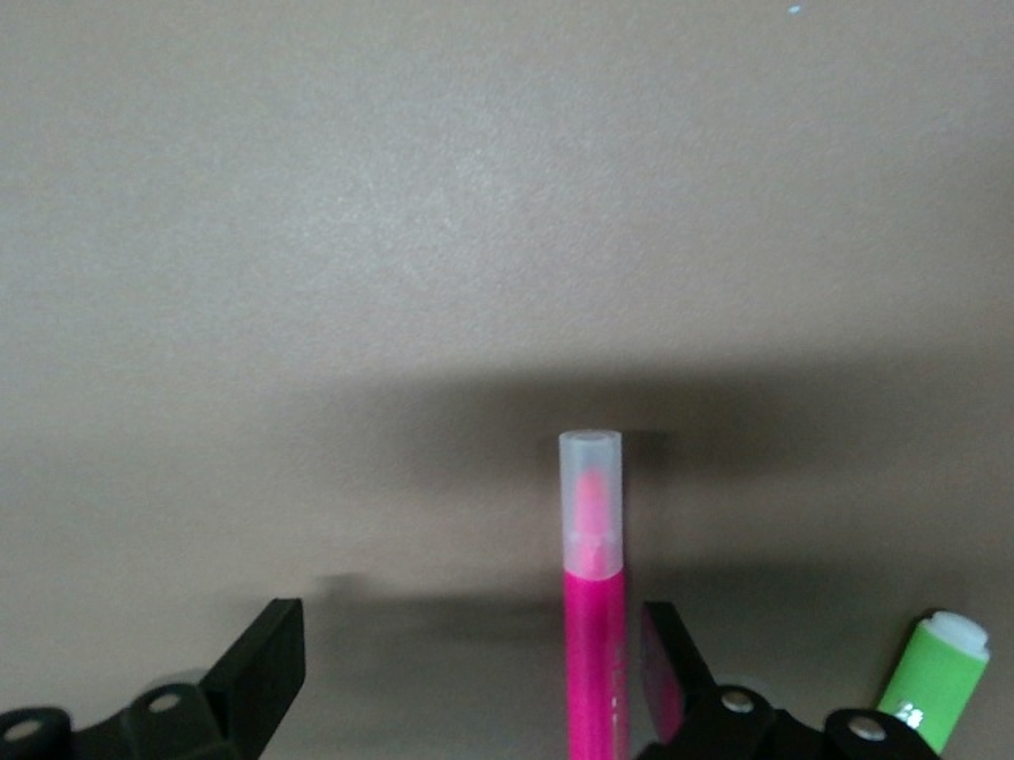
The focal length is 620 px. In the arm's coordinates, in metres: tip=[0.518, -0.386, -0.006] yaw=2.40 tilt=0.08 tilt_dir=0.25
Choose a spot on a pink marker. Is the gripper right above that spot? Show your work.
Pink marker: pixel (594, 608)
Spot straight below the gripper: (473, 618)
Gap right in the image ~ 0.032 m
Gap up in the image ~ 0.009 m
Image right, in the arm's axes = (cos(yaw), sin(yaw)) = (cos(2.40), sin(2.40)) = (-0.737, 0.675)
Image up, in the arm's axes = (-sin(yaw), cos(yaw)) = (-0.675, -0.737)
Move = gap right * image right + gap up * image up = 0.032 * (-0.737, 0.675) + 0.009 * (-0.675, -0.737) = (-0.030, 0.015) m
Goal = tip + move = (0.518, -0.386) + (-0.030, 0.015) = (0.488, -0.371) m
Distance to move = sqrt((-0.030)**2 + 0.015**2) = 0.034 m
Lined up (within 0.02 m)? 0.034 >= 0.02, so no
